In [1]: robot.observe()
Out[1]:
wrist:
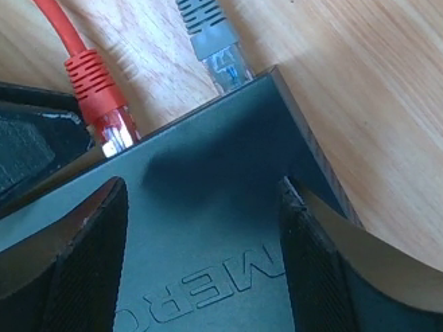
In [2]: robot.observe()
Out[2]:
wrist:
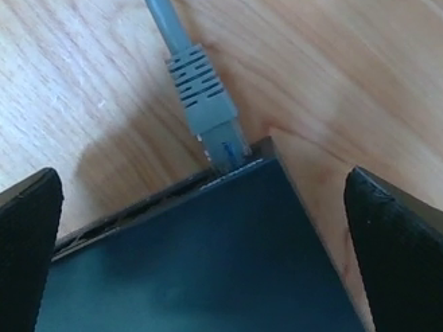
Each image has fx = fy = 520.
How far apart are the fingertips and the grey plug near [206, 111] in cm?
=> 2.5 cm
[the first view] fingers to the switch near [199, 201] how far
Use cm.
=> 0.9 cm
